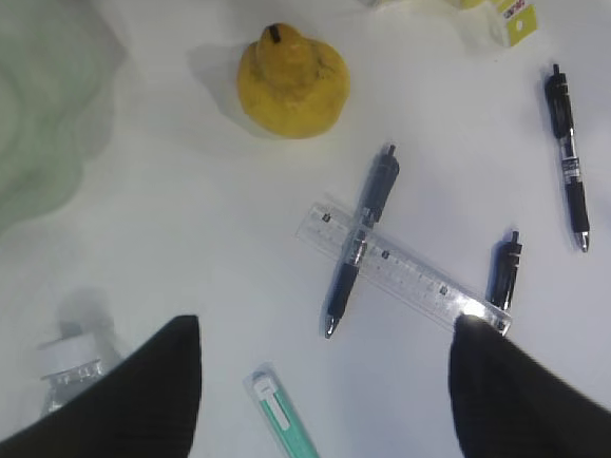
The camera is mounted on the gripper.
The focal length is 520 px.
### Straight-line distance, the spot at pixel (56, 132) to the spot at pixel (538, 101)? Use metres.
0.349

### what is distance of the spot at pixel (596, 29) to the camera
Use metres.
0.408

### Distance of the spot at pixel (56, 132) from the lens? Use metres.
0.343

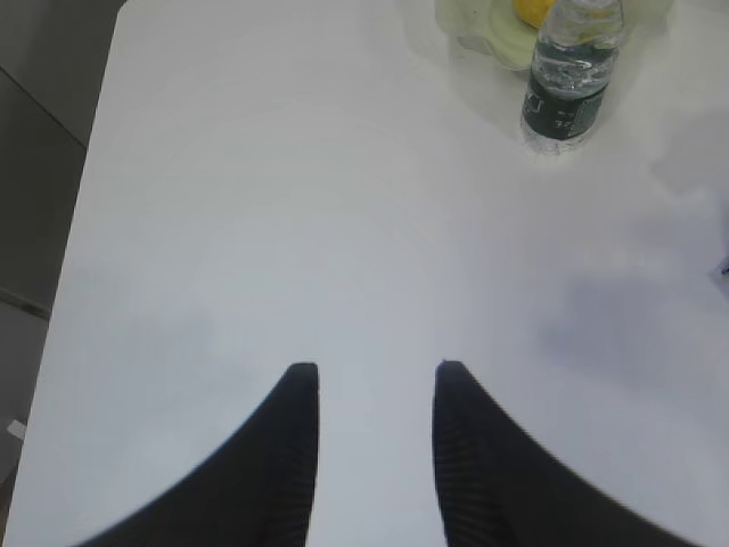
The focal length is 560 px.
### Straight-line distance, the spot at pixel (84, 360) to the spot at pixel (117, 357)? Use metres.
0.029

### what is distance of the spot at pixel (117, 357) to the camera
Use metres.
0.472

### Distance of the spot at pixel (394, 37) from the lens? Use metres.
0.570

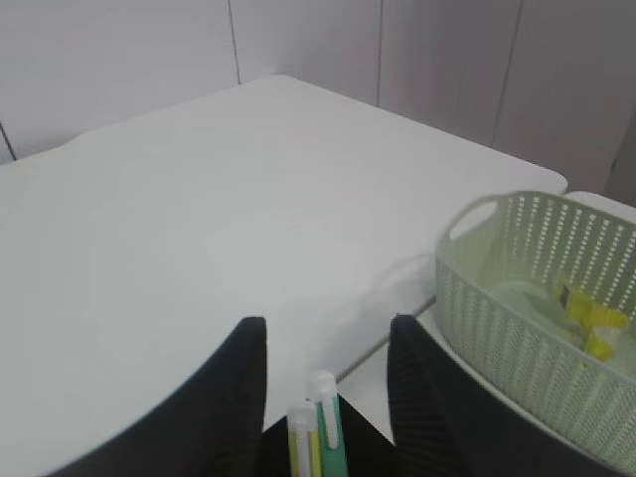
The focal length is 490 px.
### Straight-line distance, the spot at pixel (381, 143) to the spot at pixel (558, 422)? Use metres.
0.455

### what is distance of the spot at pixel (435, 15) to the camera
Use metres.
1.174

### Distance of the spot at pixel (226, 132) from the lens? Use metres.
0.747

